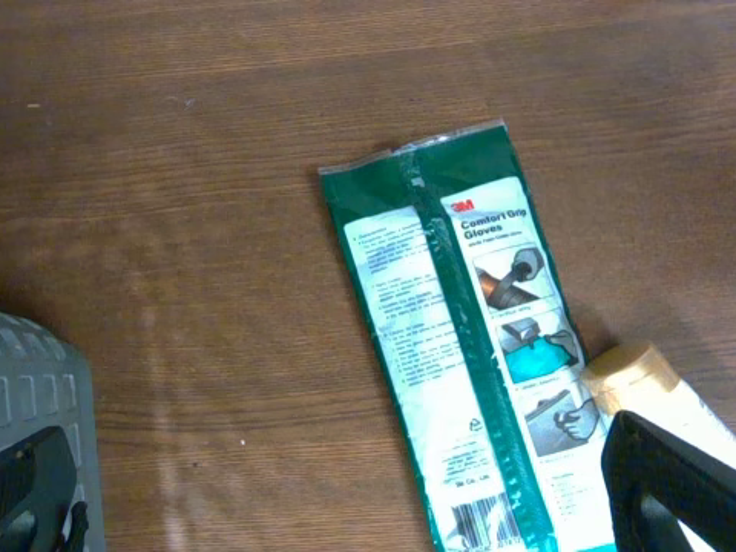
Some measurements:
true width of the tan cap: 4.7 cm
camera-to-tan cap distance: 29.4 cm
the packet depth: 33.9 cm
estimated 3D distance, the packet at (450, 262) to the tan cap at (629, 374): 12.6 cm
